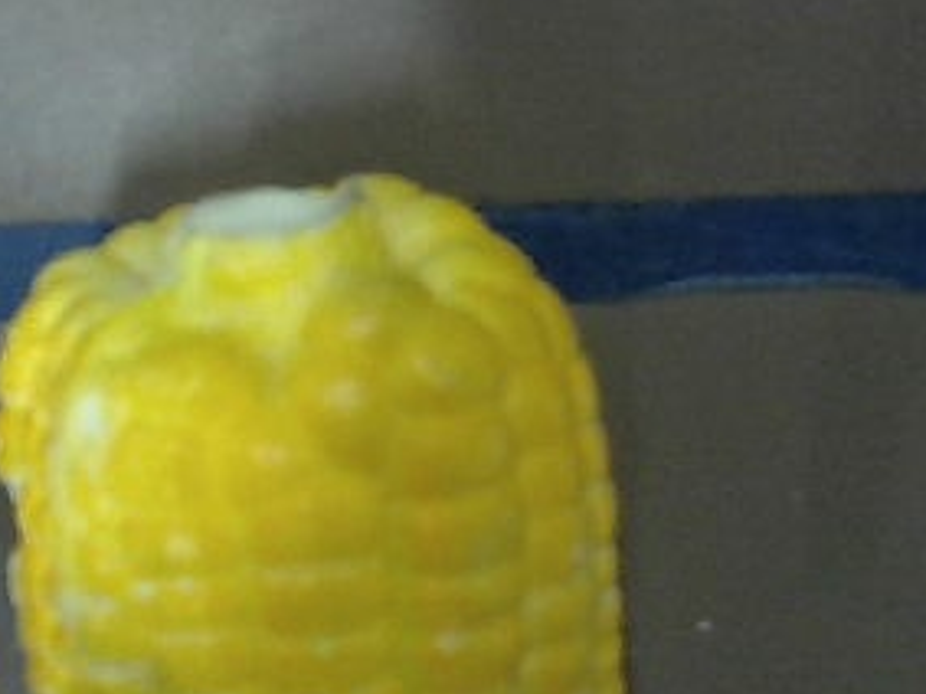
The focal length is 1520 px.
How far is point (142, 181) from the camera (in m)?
0.152
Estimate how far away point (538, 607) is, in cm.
12.2
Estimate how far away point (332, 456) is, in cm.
11.2
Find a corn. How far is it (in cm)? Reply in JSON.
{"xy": [302, 459], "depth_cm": 11.2}
